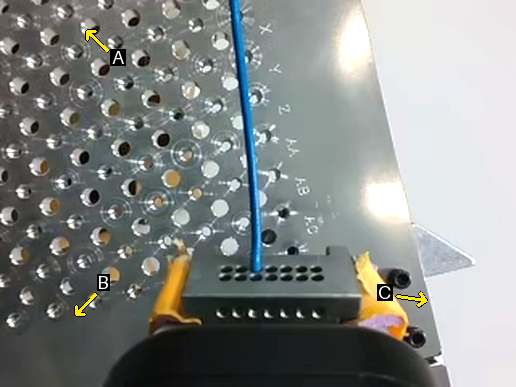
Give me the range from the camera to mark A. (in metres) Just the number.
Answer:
0.241
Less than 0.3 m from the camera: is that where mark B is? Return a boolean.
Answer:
True
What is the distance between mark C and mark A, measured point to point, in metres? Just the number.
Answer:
0.213
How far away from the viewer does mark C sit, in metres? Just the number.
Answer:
0.243
